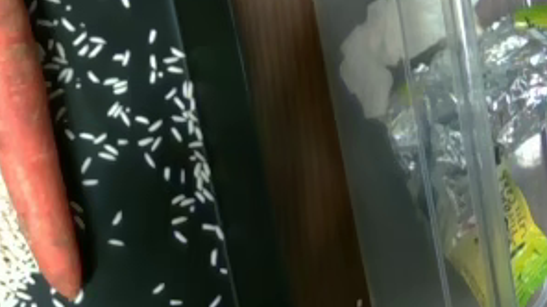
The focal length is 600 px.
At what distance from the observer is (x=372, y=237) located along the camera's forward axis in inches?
11.23

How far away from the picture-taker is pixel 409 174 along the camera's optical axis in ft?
0.832

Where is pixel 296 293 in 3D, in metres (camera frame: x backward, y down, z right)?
(-0.284, 0.065, 0.010)

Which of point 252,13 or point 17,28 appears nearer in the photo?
point 17,28

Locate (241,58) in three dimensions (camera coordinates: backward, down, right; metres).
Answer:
(-0.227, -0.036, -0.013)

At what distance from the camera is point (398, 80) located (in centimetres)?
26.5

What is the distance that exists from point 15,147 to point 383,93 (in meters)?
0.153

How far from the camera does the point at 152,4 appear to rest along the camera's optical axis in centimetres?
24.7

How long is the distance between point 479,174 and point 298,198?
100mm

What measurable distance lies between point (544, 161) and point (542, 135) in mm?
13

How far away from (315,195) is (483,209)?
9.7cm

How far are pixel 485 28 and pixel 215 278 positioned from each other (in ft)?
0.579

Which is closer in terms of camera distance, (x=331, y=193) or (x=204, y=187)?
(x=204, y=187)

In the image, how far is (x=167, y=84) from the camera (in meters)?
0.251

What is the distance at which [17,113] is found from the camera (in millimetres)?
206

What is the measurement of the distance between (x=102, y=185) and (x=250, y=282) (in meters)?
0.076

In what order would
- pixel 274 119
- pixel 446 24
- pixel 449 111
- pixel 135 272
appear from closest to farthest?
pixel 446 24 → pixel 449 111 → pixel 135 272 → pixel 274 119

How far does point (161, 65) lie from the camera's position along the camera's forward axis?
9.83 inches

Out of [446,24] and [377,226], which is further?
[377,226]

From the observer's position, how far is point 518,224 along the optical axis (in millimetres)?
323

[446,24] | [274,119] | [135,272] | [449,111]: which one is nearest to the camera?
[446,24]

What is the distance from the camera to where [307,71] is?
280mm

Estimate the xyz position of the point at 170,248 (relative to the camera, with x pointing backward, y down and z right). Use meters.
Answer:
(-0.257, 0.041, -0.045)
